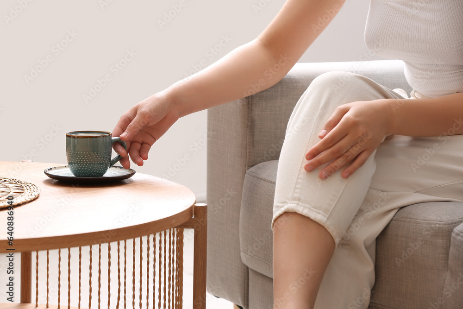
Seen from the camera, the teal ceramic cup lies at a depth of 1.2 m.
